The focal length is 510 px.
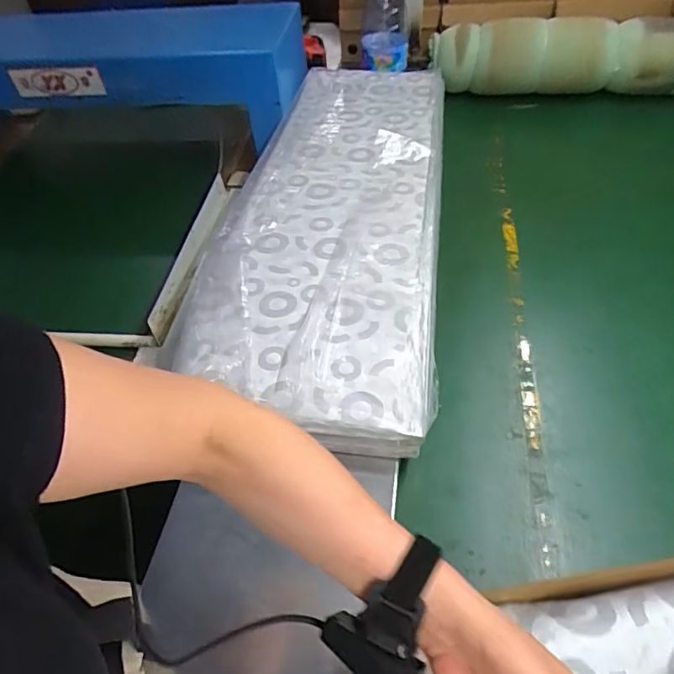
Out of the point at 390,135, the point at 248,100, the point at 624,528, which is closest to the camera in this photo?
the point at 624,528

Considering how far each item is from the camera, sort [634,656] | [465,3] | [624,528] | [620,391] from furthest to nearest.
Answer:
[465,3] → [620,391] → [624,528] → [634,656]

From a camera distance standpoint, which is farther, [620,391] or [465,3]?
[465,3]

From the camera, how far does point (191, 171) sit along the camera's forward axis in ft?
4.261

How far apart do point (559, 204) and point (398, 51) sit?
1.675ft

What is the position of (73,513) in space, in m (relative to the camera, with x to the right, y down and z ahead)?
(-0.229, 0.153, 0.445)

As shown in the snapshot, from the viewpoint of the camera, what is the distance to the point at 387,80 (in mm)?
1163

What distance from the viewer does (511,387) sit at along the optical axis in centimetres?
65.8

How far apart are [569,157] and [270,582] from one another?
111.9 cm

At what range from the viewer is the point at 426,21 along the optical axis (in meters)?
1.328

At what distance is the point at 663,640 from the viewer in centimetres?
37.9

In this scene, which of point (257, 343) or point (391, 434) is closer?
point (391, 434)

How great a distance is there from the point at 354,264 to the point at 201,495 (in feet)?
1.177

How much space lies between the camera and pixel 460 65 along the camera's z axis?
4.034 ft

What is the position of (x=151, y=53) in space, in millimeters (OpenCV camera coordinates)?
(-364, -557, 1006)

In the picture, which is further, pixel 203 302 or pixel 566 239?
pixel 566 239

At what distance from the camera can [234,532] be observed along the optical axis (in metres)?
0.525

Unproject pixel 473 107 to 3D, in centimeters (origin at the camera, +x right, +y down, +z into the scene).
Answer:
(32.7, -55.1, 122.8)

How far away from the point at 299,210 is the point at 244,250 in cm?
12.4

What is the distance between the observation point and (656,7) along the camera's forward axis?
1173 millimetres

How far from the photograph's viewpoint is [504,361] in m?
0.686

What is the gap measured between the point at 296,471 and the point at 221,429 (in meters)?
0.056

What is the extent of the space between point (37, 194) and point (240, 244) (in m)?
1.010
